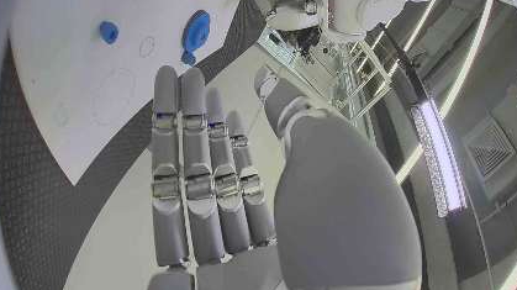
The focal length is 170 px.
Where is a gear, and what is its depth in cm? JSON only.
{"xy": [198, 30], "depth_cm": 22.8}
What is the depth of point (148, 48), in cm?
16.1
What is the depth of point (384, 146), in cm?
248.4
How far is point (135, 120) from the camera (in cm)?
21.1
